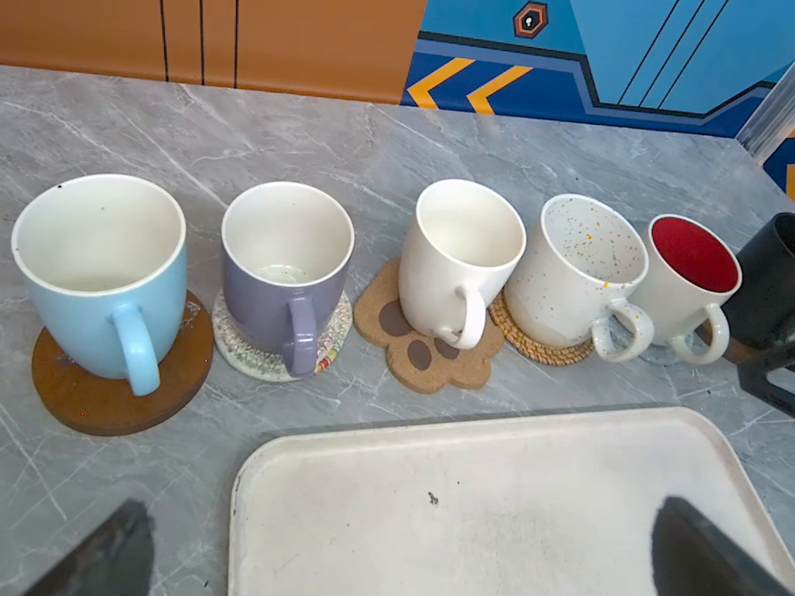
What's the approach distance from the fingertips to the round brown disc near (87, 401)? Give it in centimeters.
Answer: 19.0
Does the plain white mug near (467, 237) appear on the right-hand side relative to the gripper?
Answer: Yes
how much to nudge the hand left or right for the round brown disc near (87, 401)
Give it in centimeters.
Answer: 19.5 left
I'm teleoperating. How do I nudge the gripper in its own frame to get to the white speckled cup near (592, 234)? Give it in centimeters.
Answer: 16.8 right; 12.0 down; 34.4 forward
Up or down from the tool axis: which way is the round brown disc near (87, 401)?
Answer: down
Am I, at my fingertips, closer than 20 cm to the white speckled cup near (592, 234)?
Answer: No
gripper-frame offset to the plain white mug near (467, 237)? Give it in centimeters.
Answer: 5.5 right; 10.7 down; 31.5 forward
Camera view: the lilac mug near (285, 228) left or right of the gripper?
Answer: left
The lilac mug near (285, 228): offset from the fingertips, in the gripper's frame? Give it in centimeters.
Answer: 8.6 left; 9.0 down; 29.7 forward
